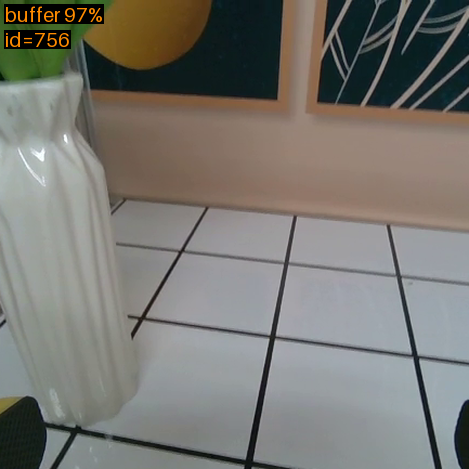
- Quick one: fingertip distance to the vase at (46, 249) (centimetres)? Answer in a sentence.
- Right now, the vase at (46, 249) is 12.9 cm from the gripper tips.
